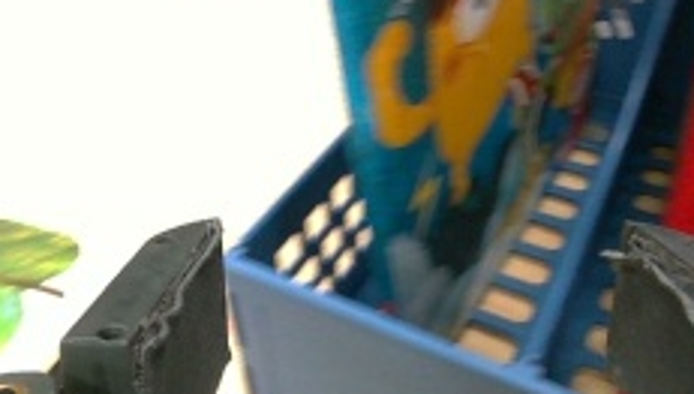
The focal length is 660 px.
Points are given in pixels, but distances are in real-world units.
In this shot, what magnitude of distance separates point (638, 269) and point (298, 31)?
409 millimetres

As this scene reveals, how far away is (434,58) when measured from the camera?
188 mm

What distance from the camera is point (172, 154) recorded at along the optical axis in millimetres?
364

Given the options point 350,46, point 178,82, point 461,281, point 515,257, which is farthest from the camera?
point 178,82

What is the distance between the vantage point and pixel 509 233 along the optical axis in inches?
11.20

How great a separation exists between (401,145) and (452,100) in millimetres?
32

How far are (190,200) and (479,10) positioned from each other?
18.5 cm

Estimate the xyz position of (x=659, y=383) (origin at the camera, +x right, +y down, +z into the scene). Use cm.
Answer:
(4.3, 2.5, 8.7)

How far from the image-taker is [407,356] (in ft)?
0.52

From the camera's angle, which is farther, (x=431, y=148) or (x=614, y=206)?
(x=614, y=206)

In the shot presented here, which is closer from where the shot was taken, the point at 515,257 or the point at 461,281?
the point at 461,281

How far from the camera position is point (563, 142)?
1.090 feet

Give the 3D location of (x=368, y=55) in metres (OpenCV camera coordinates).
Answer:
(0.005, -0.034, 0.159)

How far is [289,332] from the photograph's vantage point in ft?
0.59

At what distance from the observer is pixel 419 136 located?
0.19 metres

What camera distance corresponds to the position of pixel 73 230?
320 millimetres

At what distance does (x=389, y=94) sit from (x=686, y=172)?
0.263ft

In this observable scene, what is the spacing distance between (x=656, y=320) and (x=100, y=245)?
0.28 meters

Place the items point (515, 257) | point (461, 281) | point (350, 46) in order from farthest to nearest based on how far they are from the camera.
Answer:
point (515, 257) > point (461, 281) > point (350, 46)

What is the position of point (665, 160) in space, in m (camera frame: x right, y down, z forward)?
(0.172, -0.019, 0.348)

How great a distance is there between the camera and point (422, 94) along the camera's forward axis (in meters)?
0.19

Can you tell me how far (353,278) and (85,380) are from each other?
0.623 feet

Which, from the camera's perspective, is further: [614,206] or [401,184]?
[614,206]
